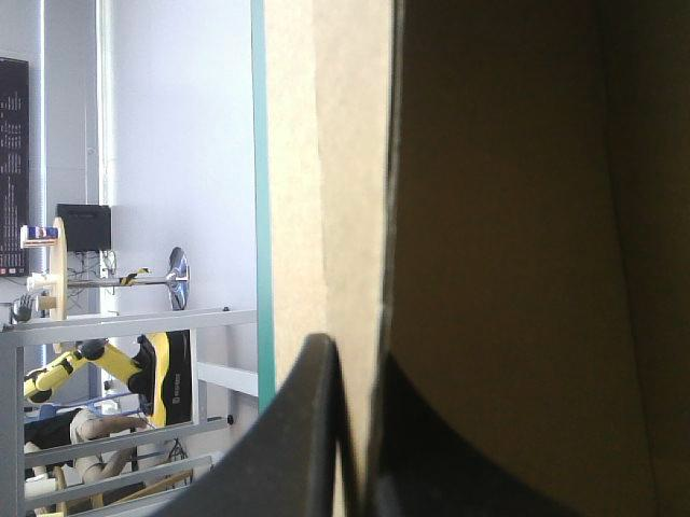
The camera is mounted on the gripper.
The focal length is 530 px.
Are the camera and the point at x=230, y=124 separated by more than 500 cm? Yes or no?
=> No
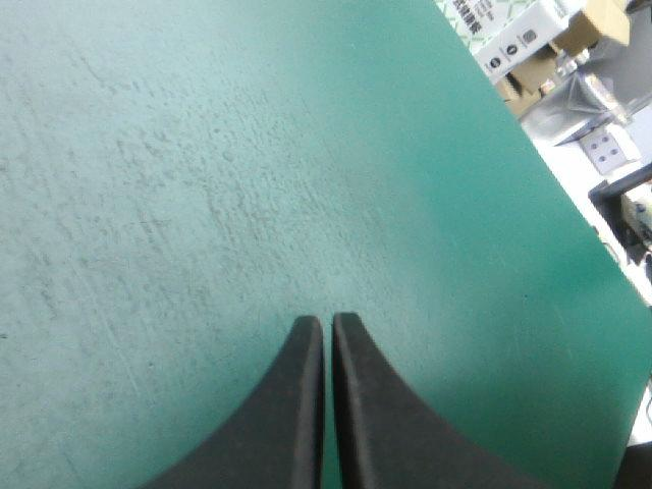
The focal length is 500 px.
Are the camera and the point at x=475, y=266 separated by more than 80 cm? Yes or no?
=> No
